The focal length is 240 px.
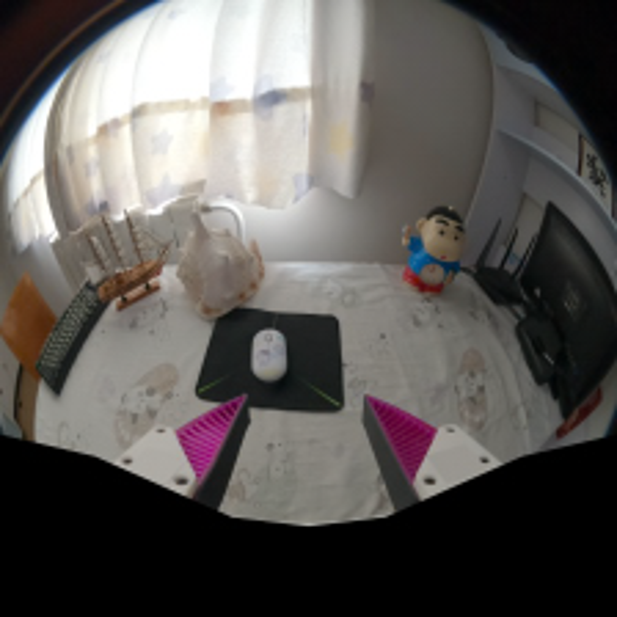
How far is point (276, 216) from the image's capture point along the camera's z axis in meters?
0.778

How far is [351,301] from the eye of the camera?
0.536m

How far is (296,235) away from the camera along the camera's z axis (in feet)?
2.744

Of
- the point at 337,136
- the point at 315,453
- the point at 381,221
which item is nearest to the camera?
the point at 315,453

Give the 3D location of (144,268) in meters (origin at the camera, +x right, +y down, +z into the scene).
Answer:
(-0.377, -0.089, 0.454)

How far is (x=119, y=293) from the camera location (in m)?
0.419

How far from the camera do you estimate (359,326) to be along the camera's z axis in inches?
19.33

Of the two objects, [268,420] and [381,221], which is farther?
[381,221]

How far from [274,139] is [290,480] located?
2.207 feet

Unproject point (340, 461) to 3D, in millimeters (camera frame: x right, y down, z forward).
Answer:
(47, 232, 308)

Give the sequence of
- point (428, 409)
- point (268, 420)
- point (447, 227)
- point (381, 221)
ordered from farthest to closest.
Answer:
point (381, 221) → point (447, 227) → point (428, 409) → point (268, 420)

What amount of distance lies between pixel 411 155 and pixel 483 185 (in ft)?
0.992

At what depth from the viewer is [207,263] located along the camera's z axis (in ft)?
1.372

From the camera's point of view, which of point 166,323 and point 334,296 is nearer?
point 166,323

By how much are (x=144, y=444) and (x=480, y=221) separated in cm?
105.6

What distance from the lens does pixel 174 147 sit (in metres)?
0.498

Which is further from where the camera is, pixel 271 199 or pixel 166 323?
pixel 271 199

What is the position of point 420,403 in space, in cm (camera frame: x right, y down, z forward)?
(20.1, 17.4, 37.8)

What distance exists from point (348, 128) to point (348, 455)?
2.355ft

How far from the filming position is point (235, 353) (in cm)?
42.0

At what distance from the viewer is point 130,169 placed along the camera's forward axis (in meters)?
0.491

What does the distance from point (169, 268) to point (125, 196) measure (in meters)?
0.348

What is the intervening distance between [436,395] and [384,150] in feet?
2.292
